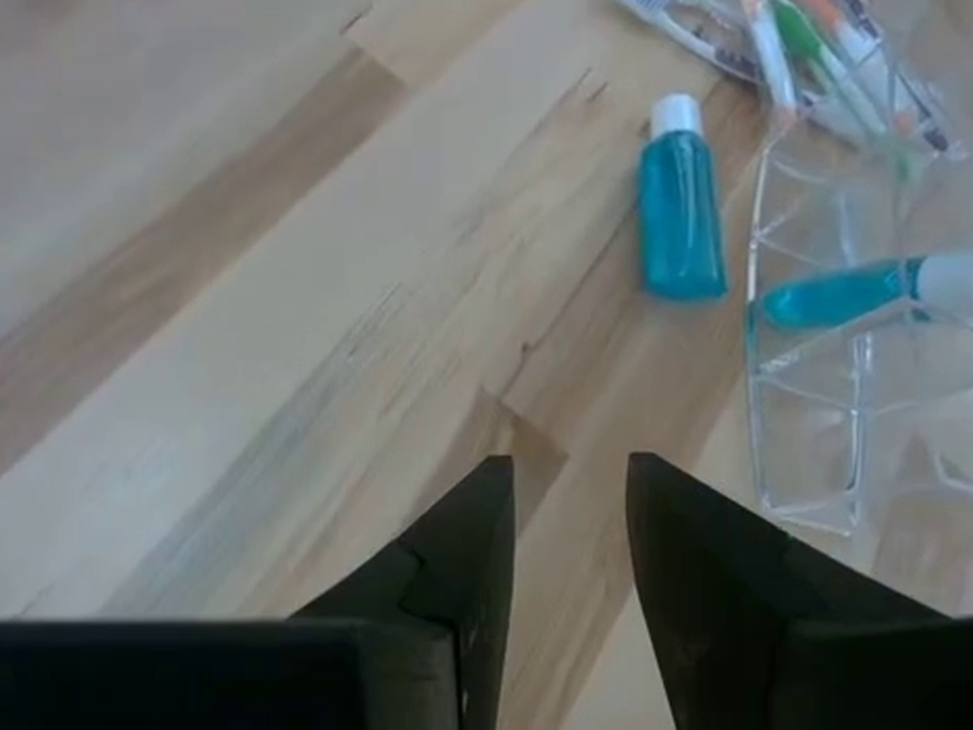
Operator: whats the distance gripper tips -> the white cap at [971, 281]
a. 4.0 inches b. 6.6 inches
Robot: b
